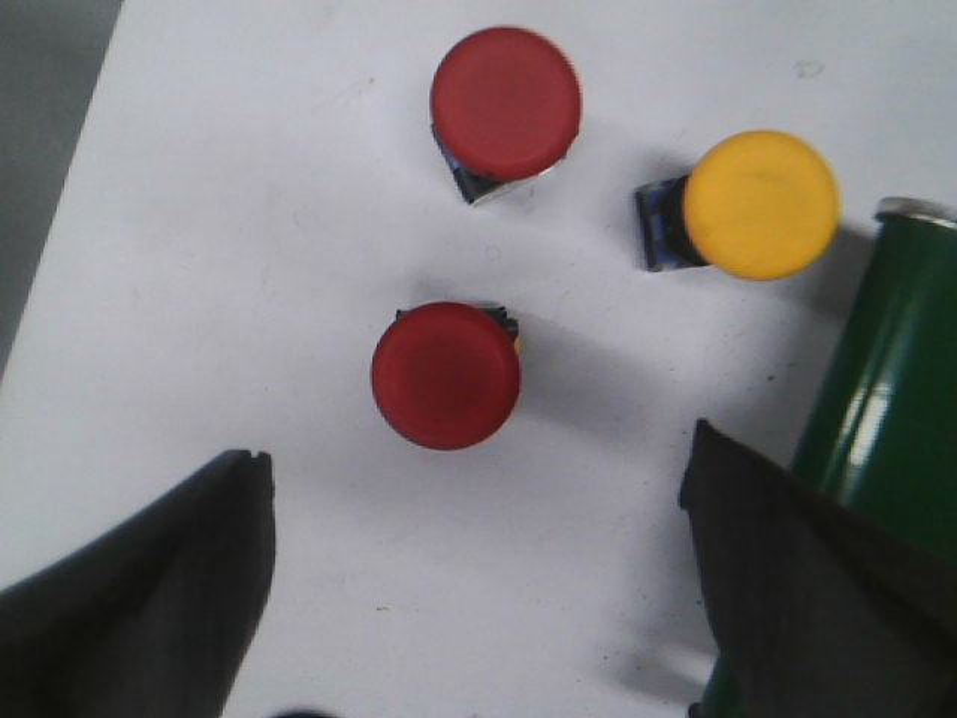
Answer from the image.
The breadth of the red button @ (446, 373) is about 1.5 in.
